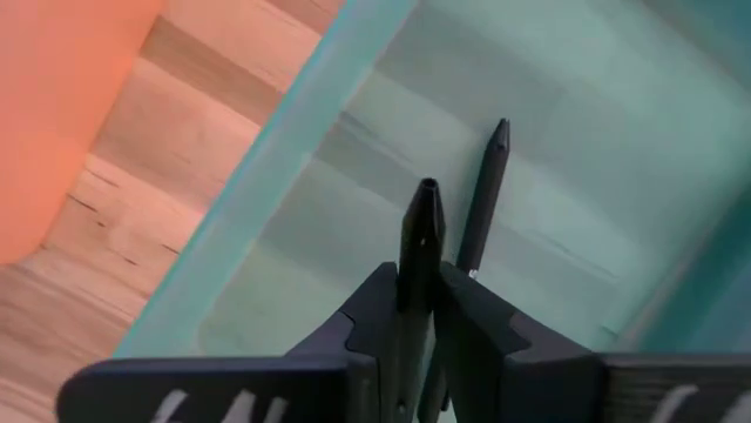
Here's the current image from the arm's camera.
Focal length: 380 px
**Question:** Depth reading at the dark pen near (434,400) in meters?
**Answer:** It's roughly 0.175m from the lens.

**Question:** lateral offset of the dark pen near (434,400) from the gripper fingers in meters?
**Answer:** About 0.014m to the right, I think.

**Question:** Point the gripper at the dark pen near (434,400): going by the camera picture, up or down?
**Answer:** Down, in the image.

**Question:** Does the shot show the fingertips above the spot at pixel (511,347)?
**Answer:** Yes.

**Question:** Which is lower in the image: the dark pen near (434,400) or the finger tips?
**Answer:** The dark pen near (434,400) is lower in the image.

